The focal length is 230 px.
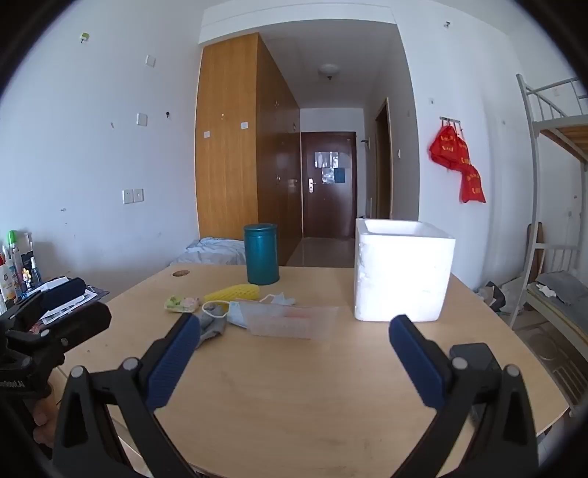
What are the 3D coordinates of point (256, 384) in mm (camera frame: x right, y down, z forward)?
(-49, 172, 249)

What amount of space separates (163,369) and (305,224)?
13.731 ft

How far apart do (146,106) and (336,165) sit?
3353mm

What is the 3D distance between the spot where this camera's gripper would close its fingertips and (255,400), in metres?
0.177

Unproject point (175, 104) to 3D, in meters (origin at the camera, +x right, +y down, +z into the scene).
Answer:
(-0.941, -1.146, 1.321)

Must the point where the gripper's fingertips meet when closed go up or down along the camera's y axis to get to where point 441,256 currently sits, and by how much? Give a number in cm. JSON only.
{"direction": "up", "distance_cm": 2.6}

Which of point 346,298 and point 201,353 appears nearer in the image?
point 201,353

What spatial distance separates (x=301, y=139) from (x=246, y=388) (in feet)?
13.753

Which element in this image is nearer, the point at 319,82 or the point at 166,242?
the point at 166,242

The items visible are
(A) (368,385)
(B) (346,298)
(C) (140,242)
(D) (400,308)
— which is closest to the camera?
(A) (368,385)

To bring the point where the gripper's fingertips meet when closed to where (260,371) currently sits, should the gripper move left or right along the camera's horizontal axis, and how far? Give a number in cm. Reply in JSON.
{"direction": "left", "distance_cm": 4.9}

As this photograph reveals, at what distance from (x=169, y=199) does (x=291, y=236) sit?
1976mm

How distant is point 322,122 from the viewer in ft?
11.992

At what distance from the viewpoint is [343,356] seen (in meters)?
0.298

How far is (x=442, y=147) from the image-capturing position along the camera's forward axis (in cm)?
120.1

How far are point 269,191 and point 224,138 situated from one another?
67.4cm

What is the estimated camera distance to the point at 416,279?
13.05 inches

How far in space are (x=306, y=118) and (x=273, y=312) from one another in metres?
4.195

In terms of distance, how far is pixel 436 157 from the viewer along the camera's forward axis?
1262 millimetres

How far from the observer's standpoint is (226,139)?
5.396 feet

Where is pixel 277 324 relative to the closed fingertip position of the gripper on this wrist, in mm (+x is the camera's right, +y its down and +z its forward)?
(-29, 84, 219)

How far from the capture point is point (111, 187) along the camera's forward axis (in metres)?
0.923

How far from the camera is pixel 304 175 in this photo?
398.4 centimetres

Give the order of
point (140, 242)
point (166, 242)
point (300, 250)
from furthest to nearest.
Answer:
point (300, 250) > point (166, 242) > point (140, 242)

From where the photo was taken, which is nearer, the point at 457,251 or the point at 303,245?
the point at 457,251

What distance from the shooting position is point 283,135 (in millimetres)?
2492

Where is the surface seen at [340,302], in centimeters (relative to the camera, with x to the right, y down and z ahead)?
(9.6, 11.0, 45.8)
